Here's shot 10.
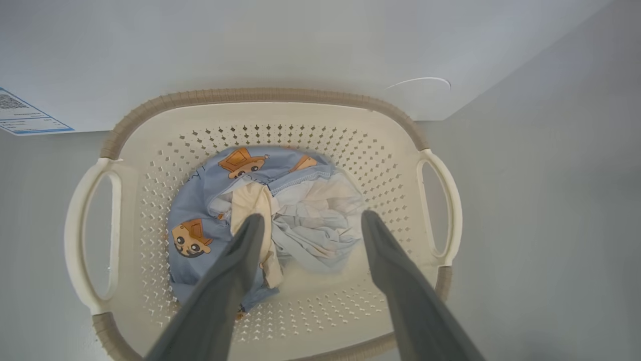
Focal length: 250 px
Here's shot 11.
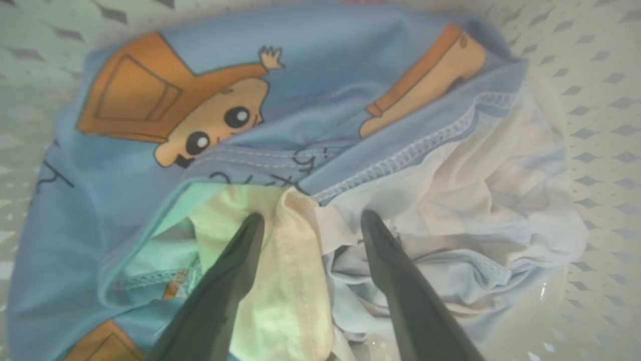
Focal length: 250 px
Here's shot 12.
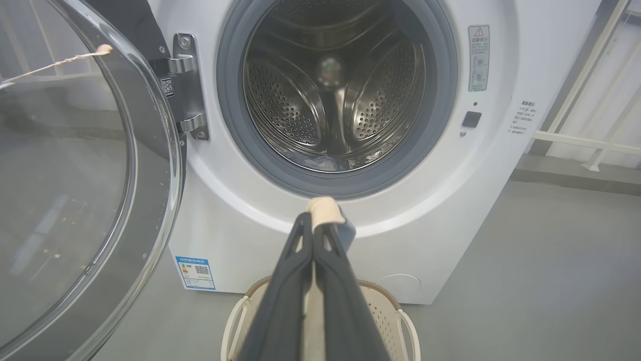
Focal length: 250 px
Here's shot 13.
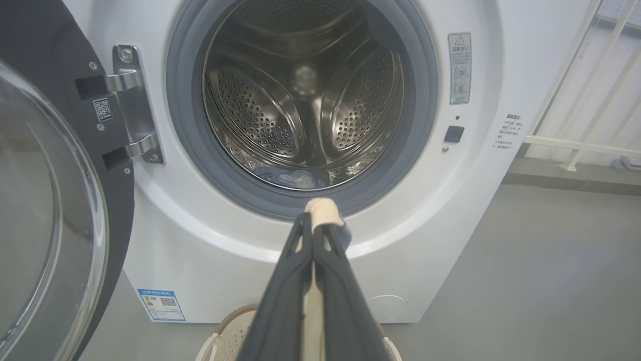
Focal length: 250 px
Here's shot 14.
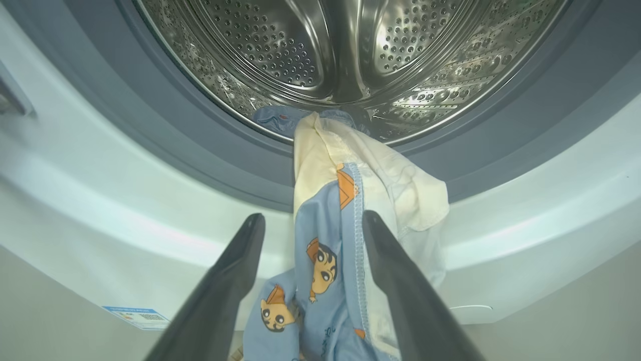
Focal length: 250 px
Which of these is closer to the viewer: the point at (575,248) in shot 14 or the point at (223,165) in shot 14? It looks like the point at (223,165) in shot 14 is nearer.
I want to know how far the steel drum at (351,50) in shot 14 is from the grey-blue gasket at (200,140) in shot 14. roughly 38.9 centimeters
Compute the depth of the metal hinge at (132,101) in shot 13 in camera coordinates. That's 26.3 centimeters.
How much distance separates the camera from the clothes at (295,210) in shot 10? Roughly 31.4 centimeters.
